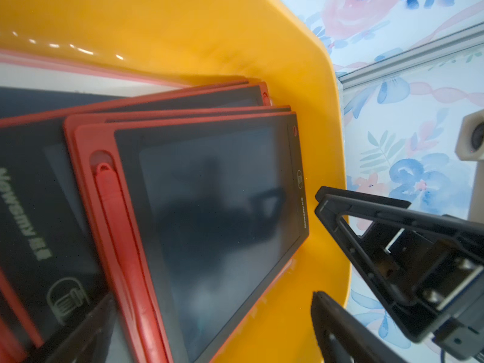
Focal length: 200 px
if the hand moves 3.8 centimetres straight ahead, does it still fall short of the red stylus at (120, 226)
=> No.
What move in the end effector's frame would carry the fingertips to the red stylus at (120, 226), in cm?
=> Left: 4.5 centimetres / up: 2.8 centimetres / forward: 1.5 centimetres.
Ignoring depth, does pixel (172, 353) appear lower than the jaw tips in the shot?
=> Yes.
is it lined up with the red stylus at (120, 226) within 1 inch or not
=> No.
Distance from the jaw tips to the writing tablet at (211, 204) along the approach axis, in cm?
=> 5.2 centimetres.
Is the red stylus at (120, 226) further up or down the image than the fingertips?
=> Up.
